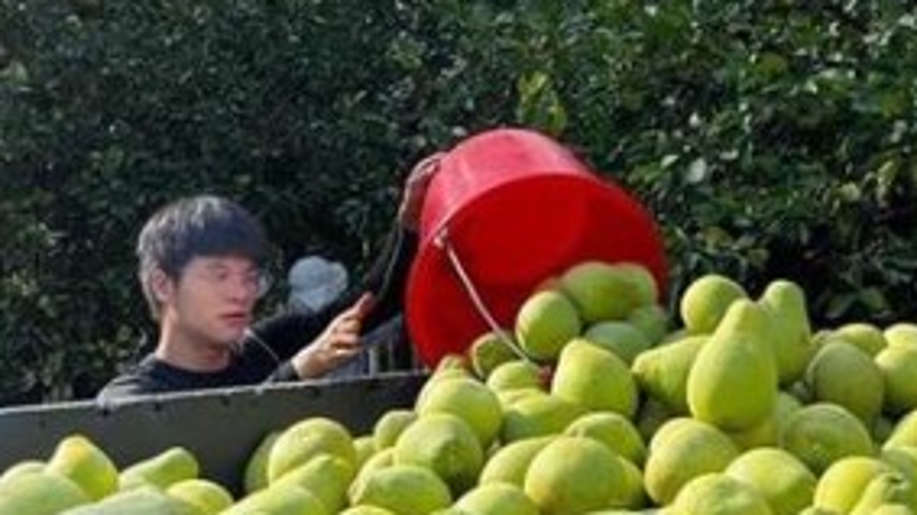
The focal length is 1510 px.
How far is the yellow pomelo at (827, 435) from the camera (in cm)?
210.7
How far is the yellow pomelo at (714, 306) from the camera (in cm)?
253.7
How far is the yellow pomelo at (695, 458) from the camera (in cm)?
194.3
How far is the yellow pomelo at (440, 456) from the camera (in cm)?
204.5
